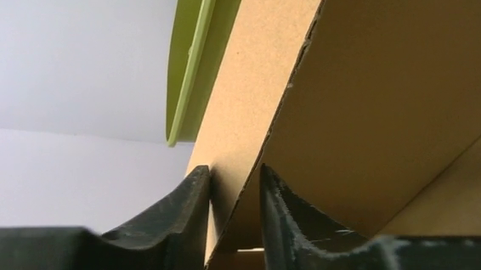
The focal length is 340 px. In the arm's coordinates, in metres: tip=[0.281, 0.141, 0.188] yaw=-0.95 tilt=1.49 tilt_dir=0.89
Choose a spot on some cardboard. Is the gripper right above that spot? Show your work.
Cardboard: pixel (362, 108)
Going straight down, the gripper lands at: (234, 174)
Gap right in the picture ≈ 0.013 m
Gap up in the picture ≈ 0.036 m
Picture right, in the arm's axes = (cos(yaw), sin(yaw)) = (cos(-0.95), sin(-0.95)) = (0.582, -0.813)
Picture up, in the arm's axes = (-sin(yaw), cos(yaw)) = (0.813, 0.582)
Move = gap right · picture right + gap up · picture up = 0.013 · (0.582, -0.813) + 0.036 · (0.813, 0.582) = (0.037, 0.010) m
New position = tip + move = (0.281, 0.141) + (0.037, 0.010) = (0.318, 0.151) m
Distance to move = √(0.037² + 0.010²) = 0.038 m
Lined up (within 0.02 m)? 0.038 ≥ 0.02, so no
